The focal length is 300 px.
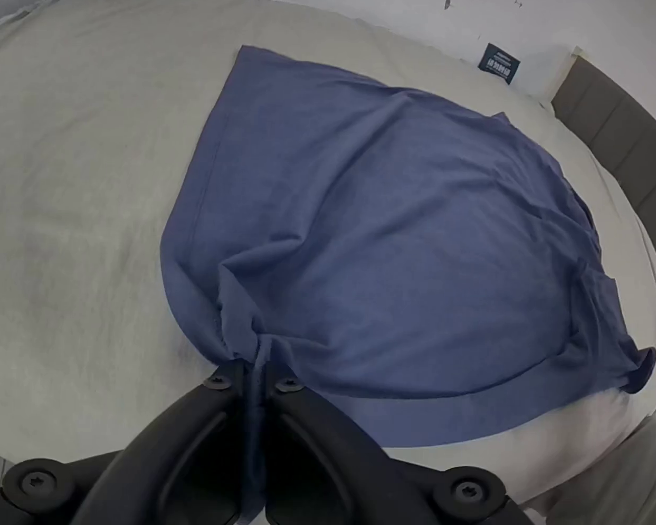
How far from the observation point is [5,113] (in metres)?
0.171

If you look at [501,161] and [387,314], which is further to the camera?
[501,161]

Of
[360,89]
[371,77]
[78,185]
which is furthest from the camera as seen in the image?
[371,77]

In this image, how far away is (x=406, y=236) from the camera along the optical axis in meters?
0.253

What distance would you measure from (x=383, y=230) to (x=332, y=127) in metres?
0.129

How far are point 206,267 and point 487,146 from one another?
16.47 inches

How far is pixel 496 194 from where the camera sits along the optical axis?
0.339 metres

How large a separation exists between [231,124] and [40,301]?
0.228 metres

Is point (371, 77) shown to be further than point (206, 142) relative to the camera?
Yes

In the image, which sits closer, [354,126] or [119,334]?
[119,334]

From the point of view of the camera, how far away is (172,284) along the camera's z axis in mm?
160

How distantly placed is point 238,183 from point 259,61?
0.242 metres

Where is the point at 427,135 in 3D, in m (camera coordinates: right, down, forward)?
(0.131, -0.153, 0.348)

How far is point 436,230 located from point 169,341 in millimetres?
236

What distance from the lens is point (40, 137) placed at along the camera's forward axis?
0.585 ft

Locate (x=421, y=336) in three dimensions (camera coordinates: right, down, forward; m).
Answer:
(0.070, 0.054, 0.215)

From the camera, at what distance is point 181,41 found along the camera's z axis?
341 mm

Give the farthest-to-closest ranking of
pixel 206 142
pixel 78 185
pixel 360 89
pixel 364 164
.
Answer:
pixel 360 89 > pixel 364 164 > pixel 206 142 > pixel 78 185

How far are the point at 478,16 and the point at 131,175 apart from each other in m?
1.273

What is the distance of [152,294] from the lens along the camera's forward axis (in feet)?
0.534

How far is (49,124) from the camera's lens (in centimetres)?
18.9

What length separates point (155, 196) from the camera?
0.639 feet

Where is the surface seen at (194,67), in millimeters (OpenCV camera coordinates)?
(-162, -252, 303)
